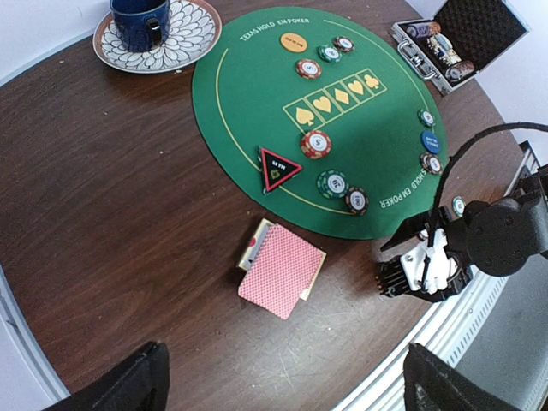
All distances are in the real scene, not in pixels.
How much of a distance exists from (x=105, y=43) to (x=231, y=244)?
37.2 cm

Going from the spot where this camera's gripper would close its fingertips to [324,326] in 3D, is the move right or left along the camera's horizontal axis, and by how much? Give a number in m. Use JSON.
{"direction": "right", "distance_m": 0.055}

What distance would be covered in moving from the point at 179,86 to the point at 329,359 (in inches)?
17.18

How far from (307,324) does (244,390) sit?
4.60 inches

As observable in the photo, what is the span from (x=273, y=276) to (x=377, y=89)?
394mm

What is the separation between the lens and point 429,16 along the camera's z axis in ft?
2.129

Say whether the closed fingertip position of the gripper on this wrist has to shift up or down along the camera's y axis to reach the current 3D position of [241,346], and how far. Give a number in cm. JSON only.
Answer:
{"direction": "down", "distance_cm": 10.5}

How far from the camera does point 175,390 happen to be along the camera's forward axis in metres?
0.282

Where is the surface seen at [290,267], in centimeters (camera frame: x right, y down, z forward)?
(1.1, 6.0, 32.2)

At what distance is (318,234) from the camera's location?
38.1 cm

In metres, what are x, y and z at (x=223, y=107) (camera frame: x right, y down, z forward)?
(-0.083, -0.152, 0.387)

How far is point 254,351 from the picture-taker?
32.1 cm

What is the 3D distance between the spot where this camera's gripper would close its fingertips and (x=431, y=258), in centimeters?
24.7

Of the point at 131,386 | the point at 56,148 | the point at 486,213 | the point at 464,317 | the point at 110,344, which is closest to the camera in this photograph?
the point at 131,386

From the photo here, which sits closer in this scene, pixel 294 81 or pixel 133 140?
pixel 133 140

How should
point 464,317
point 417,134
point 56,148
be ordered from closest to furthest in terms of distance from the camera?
point 56,148 → point 464,317 → point 417,134

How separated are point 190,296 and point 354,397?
26.0cm

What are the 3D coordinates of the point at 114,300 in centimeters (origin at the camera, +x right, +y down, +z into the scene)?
(-19.6, 10.1, 29.0)

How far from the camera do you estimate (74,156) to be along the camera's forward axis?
0.314 meters

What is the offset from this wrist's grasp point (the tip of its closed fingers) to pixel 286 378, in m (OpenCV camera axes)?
(0.005, 0.152, 0.228)

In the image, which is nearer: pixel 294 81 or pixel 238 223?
pixel 238 223

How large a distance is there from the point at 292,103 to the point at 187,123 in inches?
6.35

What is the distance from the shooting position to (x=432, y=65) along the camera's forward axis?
52.5 cm

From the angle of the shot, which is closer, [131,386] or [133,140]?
[131,386]

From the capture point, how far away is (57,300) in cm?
26.7

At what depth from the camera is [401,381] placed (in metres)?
0.357

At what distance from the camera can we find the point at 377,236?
404 millimetres
